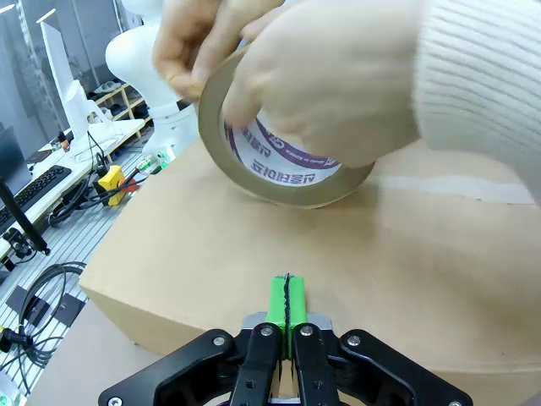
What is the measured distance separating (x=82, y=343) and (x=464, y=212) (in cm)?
38.2

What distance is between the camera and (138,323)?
203mm

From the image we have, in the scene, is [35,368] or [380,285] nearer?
[380,285]

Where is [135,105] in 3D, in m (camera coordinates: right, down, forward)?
(-1.390, -1.076, 2.803)

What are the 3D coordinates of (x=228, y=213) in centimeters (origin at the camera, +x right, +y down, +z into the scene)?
(-3.3, 0.2, 23.3)

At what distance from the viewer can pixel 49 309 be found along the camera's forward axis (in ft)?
1.59

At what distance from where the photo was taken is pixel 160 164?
0.74 m

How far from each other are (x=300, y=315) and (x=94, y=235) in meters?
0.69

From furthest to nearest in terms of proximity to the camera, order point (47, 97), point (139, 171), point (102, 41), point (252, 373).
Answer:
point (102, 41) > point (47, 97) > point (139, 171) > point (252, 373)

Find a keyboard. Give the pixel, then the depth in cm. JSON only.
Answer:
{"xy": [34, 182], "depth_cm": 78.0}

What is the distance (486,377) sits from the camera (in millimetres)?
111

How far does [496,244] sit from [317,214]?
0.13 meters

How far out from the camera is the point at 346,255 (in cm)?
17.5

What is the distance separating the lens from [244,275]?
0.18 meters

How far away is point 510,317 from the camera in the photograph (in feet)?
0.41

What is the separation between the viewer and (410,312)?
0.14m

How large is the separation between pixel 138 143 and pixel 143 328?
95.1cm

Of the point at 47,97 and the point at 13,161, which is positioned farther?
the point at 47,97
